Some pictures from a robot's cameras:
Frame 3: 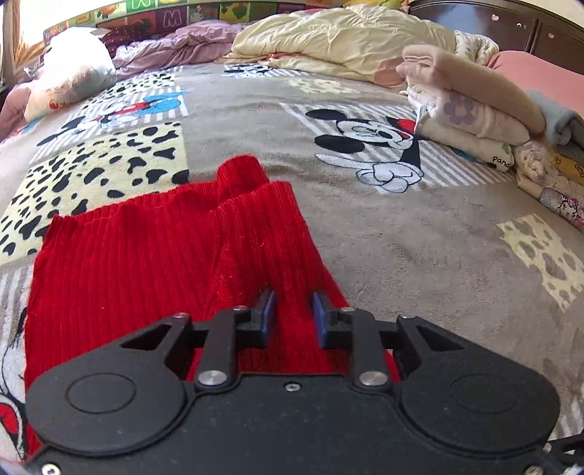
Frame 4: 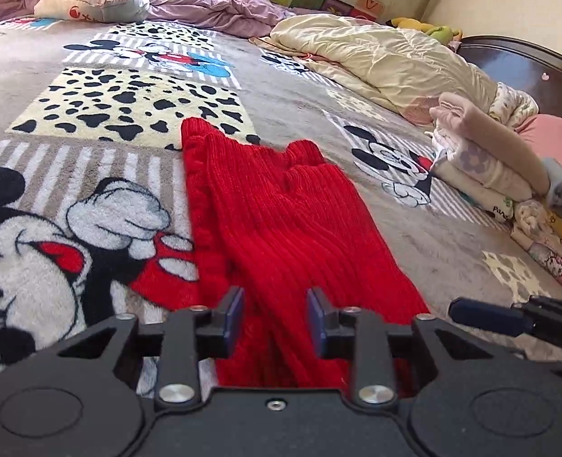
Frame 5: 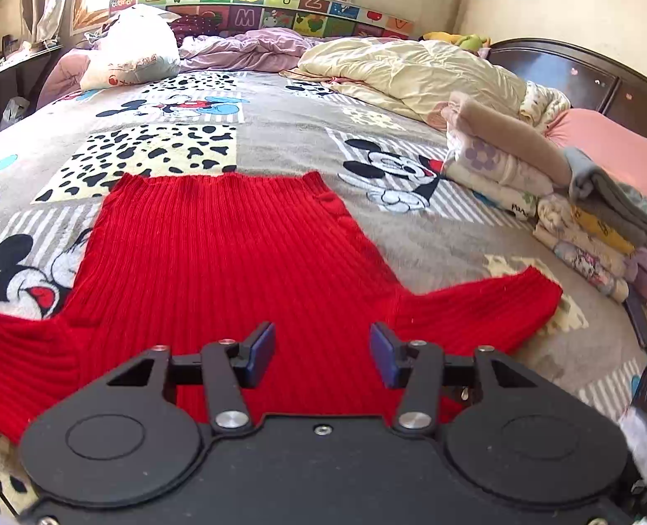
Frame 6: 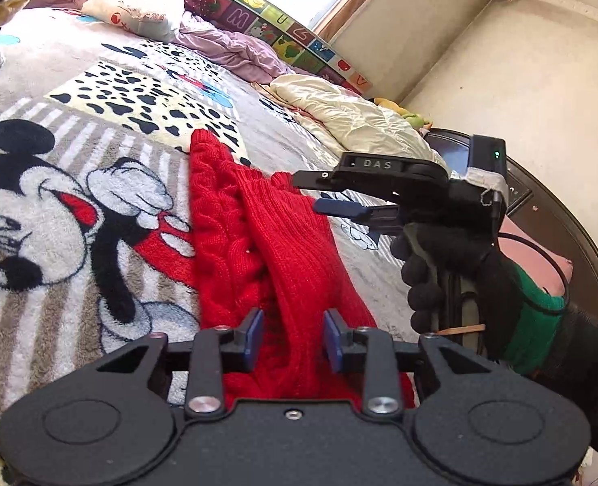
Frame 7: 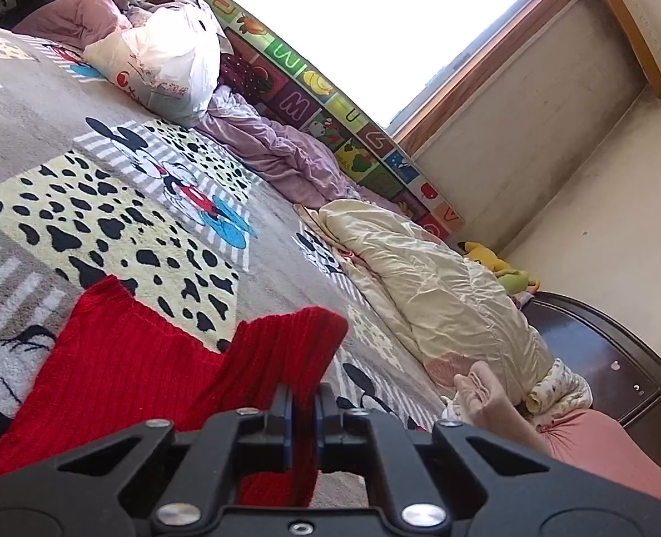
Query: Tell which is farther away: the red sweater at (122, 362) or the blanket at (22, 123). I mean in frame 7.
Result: The blanket
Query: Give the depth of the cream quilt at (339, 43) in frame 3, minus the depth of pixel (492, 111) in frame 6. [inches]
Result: -27.3 inches
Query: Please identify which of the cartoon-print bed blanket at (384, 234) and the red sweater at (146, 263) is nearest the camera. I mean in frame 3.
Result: The red sweater
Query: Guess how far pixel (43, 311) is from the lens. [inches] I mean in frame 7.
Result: About 10.0 inches
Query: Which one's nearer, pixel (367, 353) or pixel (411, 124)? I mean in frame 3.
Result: Pixel (367, 353)
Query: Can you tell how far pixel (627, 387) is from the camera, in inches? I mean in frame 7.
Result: About 41.4 inches
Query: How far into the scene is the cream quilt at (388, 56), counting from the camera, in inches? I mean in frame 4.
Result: About 35.0 inches
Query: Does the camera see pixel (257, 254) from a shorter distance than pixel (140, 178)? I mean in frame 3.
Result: Yes
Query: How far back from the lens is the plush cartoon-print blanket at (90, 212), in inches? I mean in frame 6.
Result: About 7.0 inches
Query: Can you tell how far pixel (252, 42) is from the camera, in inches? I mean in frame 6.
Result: About 47.9 inches
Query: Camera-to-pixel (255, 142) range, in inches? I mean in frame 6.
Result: About 21.1 inches
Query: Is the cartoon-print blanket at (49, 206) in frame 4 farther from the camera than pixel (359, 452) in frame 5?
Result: Yes
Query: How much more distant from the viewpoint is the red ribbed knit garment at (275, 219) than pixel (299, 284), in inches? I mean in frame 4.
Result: About 2.0 inches
